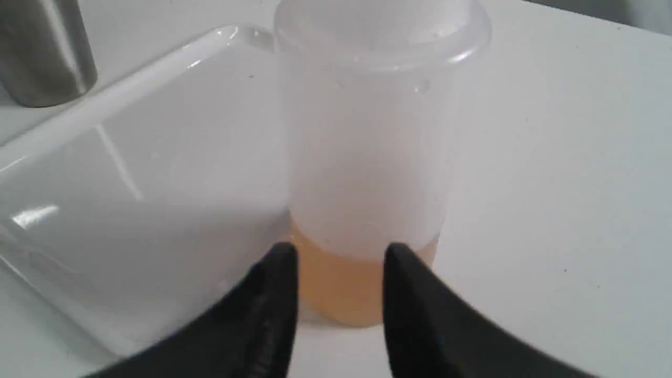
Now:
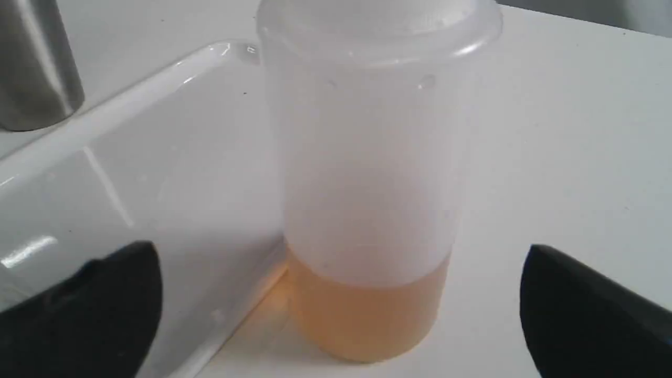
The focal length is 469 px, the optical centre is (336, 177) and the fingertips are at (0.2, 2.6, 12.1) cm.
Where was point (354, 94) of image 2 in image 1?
[359, 94]
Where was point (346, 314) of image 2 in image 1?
[344, 283]
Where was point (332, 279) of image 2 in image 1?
[332, 252]
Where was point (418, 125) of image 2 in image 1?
[413, 122]
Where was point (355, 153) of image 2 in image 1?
[356, 144]
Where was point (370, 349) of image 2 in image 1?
[364, 315]
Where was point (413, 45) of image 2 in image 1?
[412, 54]
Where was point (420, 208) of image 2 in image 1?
[412, 193]
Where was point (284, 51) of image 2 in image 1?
[297, 54]
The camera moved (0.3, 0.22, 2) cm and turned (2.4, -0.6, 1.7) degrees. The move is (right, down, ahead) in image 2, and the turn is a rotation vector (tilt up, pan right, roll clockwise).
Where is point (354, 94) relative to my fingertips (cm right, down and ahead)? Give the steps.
Match in image 1: (359, 94)
Lens distortion: small
Corrected for the turn = (359, 94) rotated by (-2.4, 0.6, -1.7) degrees = (362, 113)
Shift in y = 113 − 94 = 19 px
Pixels from centre = 113 − 177 = -64 px
Depth = (focal length × move down − pixels from centre × move ahead) ÷ shift = (469 × 0.22 − (-64) × 2) ÷ 19 = (103.18 − (-128)) ÷ 19 = 231.18 ÷ 19 = 12.2 cm
Right of the camera = (x − centre x) × depth ÷ focal length = (354 − 336) × 12.2 ÷ 469 = 0.5 cm
Down from the camera = (y − centre y) × depth ÷ focal length = (94 − 177) × 12.2 ÷ 469 = -2.2 cm
From the fingertips = (right, down, depth) − fingertips = (0.5, -2.2, 12.2) − (0.2, 2.6, 12.1) = (0.3, -4.8, 0.1) cm
Between the fingers? no
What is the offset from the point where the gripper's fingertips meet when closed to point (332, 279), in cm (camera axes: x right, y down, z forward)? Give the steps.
Match in image 1: (332, 252)
Lens distortion: small
Corrected for the turn = (332, 252) rotated by (-2.4, 0.6, -1.7) degrees = (339, 272)
Shift in x = 339 − 332 = 7 px, too small to triangulate
Estimated depth ≈ 17.4 cm
Right of the camera = (x − centre x) × depth ÷ focal length = (332 − 336) × 17.4 ÷ 469 = -0.1 cm
Down from the camera = (y − centre y) × depth ÷ focal length = (279 − 177) × 17.4 ÷ 469 = 3.8 cm
From the fingertips = (right, down, depth) − fingertips = (-0.1, 3.8, 17.4) − (0.2, 2.6, 12.1) = (-0.3, 1.2, 5.3) cm
Between the fingers? no
